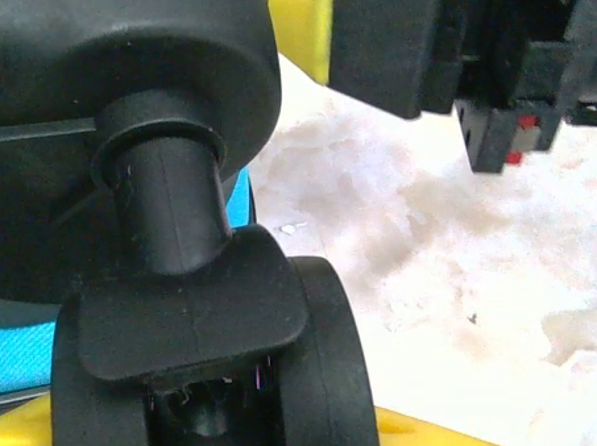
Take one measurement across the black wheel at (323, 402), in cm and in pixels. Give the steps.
Real size ~ 1.2 cm
Endpoints: (278, 402), (372, 402)
Apparent size = 372 - 278 = 94 px
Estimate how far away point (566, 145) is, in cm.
35.3
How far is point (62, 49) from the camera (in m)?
0.070
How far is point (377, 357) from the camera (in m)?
0.267
